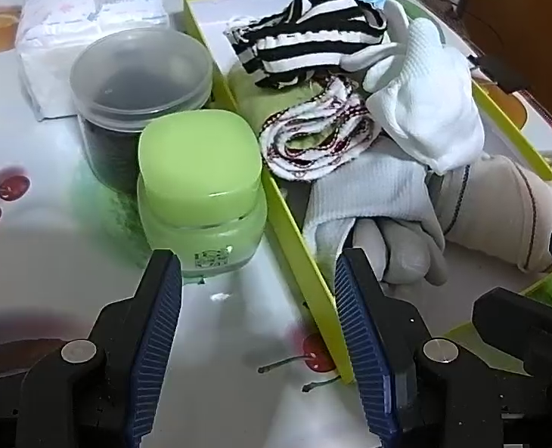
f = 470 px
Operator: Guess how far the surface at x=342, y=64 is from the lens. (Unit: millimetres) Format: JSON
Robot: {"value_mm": 184}
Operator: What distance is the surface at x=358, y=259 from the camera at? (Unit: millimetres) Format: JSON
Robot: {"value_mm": 114}
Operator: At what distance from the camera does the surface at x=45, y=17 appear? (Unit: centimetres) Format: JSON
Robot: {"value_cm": 20.9}
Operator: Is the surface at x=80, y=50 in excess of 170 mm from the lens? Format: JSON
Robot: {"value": true}
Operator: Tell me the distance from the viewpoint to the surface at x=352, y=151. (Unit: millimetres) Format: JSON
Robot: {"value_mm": 200}
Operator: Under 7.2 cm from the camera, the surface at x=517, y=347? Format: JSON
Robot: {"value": false}
